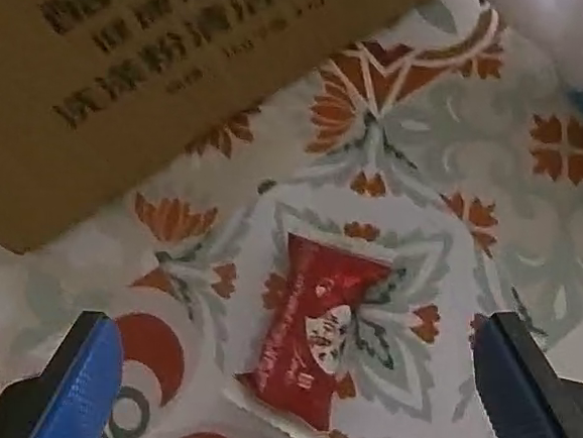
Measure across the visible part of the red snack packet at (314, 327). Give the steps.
Actual size ≈ 5.4 cm
Opposite edges: (285, 414), (342, 247)
Size in pixels = √((342 − 285)² + (414 − 247)²) = 176 px
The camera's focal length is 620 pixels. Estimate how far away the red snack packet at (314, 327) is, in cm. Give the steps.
Depth = focal length × actual size / size in pixels = 620 × 5.4 / 176 = 19.0 cm
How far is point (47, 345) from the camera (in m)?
0.207
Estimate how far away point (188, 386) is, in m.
0.193
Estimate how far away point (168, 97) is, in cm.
19.4
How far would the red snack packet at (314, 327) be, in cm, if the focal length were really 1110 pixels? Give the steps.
Depth = focal length × actual size / size in pixels = 1110 × 5.4 / 176 = 34.1 cm
